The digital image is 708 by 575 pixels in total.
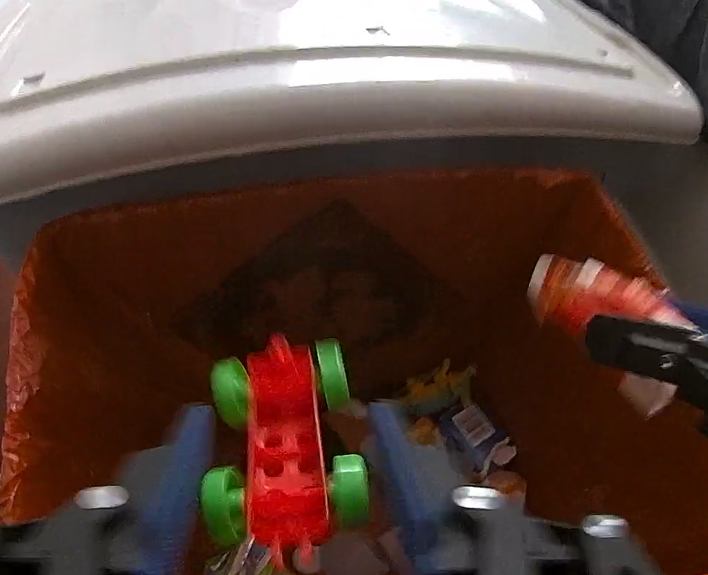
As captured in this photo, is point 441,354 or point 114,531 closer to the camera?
point 114,531

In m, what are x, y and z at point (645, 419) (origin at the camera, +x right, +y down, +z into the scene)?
(0.193, 0.081, 0.236)

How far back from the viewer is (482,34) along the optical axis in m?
0.283

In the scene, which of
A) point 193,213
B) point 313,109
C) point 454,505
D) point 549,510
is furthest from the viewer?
point 549,510

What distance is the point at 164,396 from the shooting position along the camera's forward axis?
294 millimetres

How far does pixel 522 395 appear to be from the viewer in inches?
14.65

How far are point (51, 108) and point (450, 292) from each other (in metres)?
0.300

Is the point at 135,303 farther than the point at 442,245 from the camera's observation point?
No

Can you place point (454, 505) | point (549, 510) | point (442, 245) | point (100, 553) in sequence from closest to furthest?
1. point (100, 553)
2. point (454, 505)
3. point (442, 245)
4. point (549, 510)

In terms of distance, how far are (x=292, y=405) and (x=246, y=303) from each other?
0.600ft

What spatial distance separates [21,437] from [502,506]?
17.5 centimetres

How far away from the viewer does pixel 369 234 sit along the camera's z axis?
271 millimetres

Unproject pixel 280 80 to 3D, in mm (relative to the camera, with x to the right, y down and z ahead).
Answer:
(-33, -102, 200)

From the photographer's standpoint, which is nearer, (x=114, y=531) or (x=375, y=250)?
(x=114, y=531)

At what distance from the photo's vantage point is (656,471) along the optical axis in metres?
0.223

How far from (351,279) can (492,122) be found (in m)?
0.139

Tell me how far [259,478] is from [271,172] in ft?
0.544

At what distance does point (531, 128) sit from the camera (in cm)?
23.4

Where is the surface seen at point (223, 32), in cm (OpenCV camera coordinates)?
(-7.7, -16.5, 24.4)

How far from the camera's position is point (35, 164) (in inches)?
6.43

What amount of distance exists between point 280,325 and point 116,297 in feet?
0.400

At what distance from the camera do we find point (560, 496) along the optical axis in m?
0.322

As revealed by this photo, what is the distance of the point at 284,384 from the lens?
12.3 centimetres
